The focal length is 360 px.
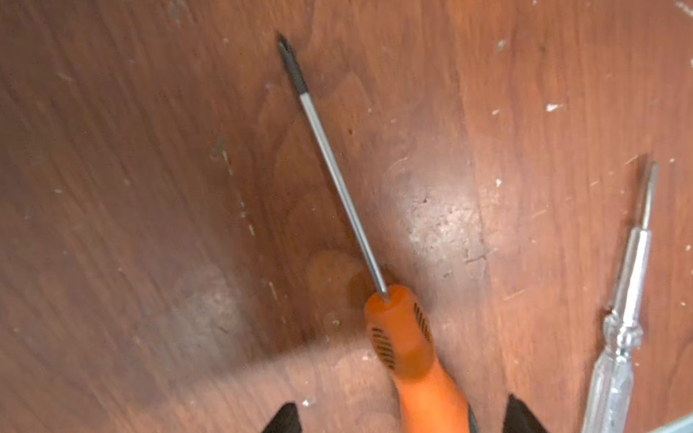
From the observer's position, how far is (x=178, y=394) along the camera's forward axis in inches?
5.00

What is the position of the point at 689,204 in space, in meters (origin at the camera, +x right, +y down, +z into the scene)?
(0.135, -0.004, 0.123)

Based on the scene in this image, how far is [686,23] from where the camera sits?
103mm

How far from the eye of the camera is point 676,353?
14.5cm

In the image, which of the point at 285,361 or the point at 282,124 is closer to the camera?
the point at 282,124

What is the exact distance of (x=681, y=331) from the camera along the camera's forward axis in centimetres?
14.2

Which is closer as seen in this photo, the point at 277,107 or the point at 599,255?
the point at 277,107

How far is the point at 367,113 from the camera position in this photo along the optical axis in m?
0.105

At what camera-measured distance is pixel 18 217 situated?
0.353 ft

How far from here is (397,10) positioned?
98 mm

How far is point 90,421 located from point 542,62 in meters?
0.173

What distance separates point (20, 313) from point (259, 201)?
0.225ft

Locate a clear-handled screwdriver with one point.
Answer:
[619, 340]

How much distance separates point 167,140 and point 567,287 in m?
0.141

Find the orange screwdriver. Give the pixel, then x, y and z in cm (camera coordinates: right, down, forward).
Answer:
(403, 340), at (1.8, 3.6, 11.2)

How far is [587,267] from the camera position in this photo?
127 millimetres

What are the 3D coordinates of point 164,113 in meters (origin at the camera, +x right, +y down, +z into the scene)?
(-0.045, -0.025, 0.102)

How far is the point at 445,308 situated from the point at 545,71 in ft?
0.266
